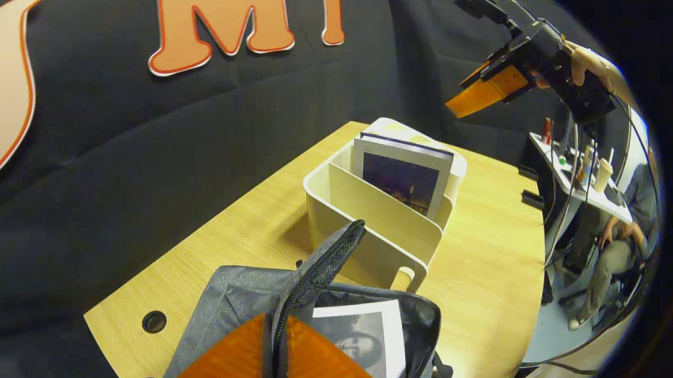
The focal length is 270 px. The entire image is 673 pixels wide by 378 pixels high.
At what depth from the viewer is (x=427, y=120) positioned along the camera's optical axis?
1.332m

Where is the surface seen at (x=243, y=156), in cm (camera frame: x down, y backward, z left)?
(-9.0, -57.7, 21.4)

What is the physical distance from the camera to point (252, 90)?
49.9cm

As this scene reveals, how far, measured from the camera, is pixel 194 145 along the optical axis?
0.434m

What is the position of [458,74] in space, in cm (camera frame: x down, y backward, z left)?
(-63.1, -105.5, -63.4)

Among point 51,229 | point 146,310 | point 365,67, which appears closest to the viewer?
point 51,229

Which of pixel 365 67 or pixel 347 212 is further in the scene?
pixel 365 67

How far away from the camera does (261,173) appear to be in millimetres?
671

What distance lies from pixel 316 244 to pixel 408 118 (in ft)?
3.746

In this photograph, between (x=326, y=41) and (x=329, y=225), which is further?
(x=326, y=41)

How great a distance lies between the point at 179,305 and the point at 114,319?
0.167 metres

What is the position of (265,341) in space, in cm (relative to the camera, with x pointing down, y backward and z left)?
(7.7, -9.4, 2.8)

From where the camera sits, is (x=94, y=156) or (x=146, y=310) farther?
(x=146, y=310)

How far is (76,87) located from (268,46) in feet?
1.277

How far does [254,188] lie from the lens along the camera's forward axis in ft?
2.211

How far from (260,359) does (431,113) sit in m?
1.443

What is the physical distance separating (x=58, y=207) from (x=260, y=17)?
1.785 feet

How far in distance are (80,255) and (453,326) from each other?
681 mm

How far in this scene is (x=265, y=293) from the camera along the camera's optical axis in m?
0.380

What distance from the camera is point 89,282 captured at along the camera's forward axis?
0.304 meters

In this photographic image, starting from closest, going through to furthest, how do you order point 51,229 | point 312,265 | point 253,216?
point 312,265 → point 51,229 → point 253,216

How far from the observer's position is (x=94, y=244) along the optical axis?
0.302m

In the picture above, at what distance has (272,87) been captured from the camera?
1.796 feet
